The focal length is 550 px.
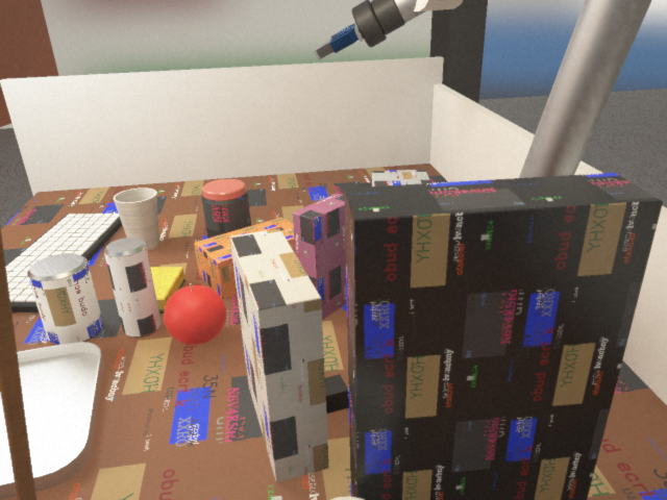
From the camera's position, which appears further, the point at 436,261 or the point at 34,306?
the point at 34,306

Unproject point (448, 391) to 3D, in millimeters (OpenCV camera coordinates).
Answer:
(82, 101, 394)

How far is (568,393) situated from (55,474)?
482 mm

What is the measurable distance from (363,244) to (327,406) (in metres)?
0.342

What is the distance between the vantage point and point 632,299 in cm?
37.1

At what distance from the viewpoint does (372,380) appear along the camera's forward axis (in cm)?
38.4

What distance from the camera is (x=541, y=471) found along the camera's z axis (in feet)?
1.441

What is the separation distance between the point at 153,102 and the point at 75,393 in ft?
2.615

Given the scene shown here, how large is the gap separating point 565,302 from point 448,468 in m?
0.161

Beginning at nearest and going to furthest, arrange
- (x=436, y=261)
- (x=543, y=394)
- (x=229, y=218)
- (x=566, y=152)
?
(x=436, y=261) < (x=543, y=394) < (x=566, y=152) < (x=229, y=218)

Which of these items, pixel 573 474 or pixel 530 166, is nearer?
pixel 573 474

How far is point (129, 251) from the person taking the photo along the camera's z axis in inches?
28.23

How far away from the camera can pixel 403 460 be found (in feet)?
1.381

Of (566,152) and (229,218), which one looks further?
(229,218)

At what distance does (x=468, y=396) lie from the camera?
398 mm

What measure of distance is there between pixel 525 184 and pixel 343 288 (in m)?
0.471

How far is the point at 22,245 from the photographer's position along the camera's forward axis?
1.058 metres

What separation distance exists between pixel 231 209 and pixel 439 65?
26.70 inches

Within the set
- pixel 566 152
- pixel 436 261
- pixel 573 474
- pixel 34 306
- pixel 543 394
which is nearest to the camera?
pixel 436 261

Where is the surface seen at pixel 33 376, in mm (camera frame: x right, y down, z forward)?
(-379, 160, 700)

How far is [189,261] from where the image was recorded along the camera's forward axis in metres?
0.976

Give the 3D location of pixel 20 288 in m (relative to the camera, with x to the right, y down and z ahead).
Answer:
(-0.496, 0.060, 0.876)

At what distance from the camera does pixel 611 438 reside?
0.585m
